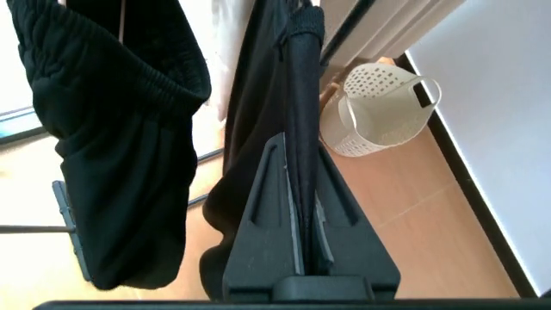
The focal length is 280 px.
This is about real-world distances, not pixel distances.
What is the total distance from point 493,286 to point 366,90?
1193 millimetres

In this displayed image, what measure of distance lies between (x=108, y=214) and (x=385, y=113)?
1430mm

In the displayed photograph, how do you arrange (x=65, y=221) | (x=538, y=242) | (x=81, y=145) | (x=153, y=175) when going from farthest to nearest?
(x=538, y=242) > (x=65, y=221) > (x=153, y=175) > (x=81, y=145)

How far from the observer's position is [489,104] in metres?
1.336

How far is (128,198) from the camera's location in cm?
21.0

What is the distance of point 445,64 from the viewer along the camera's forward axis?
1440mm

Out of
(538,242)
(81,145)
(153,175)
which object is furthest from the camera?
(538,242)

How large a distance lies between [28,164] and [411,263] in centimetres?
176.2

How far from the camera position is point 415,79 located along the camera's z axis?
47.47 inches

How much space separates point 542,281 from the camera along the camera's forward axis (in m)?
1.371

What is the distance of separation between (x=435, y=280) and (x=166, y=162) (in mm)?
1548

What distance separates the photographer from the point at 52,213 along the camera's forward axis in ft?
3.647

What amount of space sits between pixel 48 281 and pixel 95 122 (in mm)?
1238

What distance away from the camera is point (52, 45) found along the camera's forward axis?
15.8 cm

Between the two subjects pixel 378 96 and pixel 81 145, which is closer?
pixel 81 145

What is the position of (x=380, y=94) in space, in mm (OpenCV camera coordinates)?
(531, -304, 1373)

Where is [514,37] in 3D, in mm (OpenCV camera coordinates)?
(1022, -503, 1172)

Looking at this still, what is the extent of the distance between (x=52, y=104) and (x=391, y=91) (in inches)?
54.77

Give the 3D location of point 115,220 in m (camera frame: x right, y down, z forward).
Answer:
(-0.115, 0.047, 0.203)

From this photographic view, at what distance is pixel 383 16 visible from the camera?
2.905ft

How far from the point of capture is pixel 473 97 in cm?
138.6

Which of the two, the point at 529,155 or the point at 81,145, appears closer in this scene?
the point at 81,145

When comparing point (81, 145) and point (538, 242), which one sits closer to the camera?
point (81, 145)
